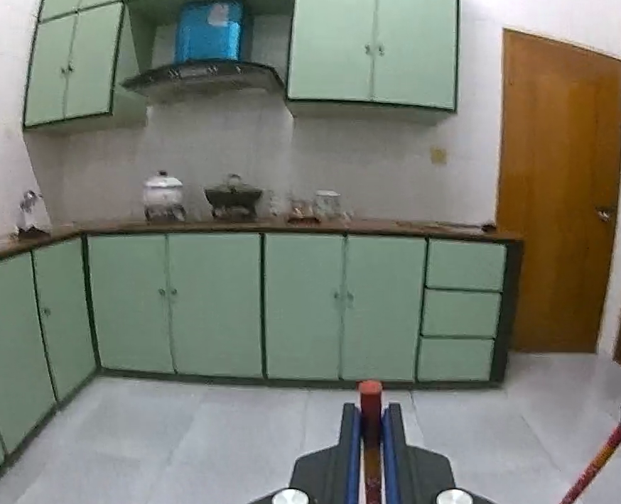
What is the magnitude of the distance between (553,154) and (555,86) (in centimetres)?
44.5

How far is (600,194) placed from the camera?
2326mm

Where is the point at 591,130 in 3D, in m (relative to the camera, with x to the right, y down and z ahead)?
(1.718, -0.837, 2.270)

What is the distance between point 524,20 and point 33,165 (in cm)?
305.7

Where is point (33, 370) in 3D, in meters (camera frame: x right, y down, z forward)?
(-1.196, 0.446, 1.537)

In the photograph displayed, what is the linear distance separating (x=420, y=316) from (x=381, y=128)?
109.2 cm

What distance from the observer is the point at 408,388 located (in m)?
2.030

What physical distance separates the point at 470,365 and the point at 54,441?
6.403 ft

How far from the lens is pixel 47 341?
1676 mm

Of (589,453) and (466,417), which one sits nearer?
(589,453)

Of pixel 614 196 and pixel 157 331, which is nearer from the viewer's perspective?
pixel 157 331

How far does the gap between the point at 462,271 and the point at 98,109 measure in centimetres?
200.9

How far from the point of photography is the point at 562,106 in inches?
89.16

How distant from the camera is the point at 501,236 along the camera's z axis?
6.176ft

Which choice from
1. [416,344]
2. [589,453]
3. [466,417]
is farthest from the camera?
[416,344]

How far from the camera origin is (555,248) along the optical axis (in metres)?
2.397

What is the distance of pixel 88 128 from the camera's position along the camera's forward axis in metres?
2.356

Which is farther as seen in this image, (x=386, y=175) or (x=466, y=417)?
(x=386, y=175)

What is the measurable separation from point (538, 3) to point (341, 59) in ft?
4.772

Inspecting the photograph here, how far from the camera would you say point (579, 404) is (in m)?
1.773

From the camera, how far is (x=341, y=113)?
7.267 feet

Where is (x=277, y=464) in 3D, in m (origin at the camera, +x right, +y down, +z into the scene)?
(-0.136, 0.754, 1.435)

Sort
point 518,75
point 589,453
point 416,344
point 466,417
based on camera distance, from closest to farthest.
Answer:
1. point 589,453
2. point 466,417
3. point 416,344
4. point 518,75
